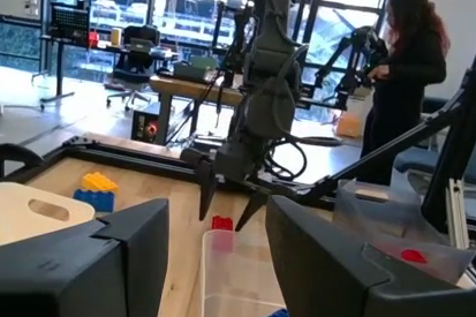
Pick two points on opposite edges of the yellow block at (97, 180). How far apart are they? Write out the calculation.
Actual size ≈ 5.8 cm
Edge pixels: (82, 180), (114, 182)
Size in pixels = √((114 - 82)² + (182 - 180)²) = 32 px
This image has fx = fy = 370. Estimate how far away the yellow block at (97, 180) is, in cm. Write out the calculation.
Depth = focal length × actual size / size in pixels = 370 × 5.8 / 32 = 67.1 cm
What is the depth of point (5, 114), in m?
3.83
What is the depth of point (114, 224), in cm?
8.1
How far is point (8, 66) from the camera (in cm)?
478.7
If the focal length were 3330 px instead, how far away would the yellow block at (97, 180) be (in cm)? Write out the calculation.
Depth = focal length × actual size / size in pixels = 3330 × 5.8 / 32 = 603.6 cm
